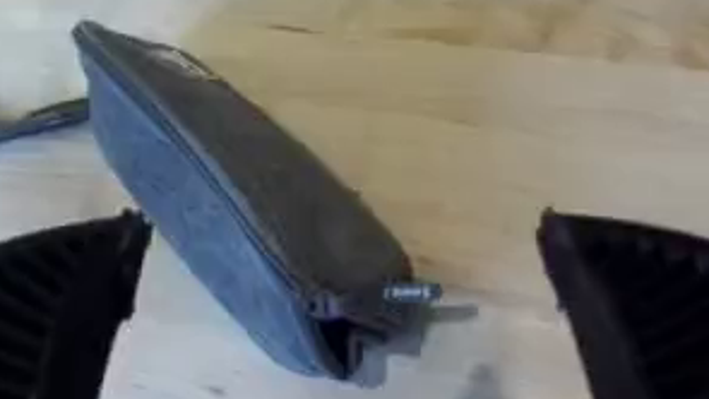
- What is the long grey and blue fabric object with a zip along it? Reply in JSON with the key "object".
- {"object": "pencil case"}
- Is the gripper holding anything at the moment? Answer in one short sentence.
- No, the gripper is open and isn't holding anything.
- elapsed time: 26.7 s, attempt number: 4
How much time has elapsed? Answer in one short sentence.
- The elapsed time is 26.7 s.
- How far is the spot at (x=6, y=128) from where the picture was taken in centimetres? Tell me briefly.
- Estimated at 55.8 cm.
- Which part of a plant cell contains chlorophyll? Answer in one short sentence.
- Chlorophyll is found in the chloroplasts.
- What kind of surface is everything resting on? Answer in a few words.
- on a pale wooden surface
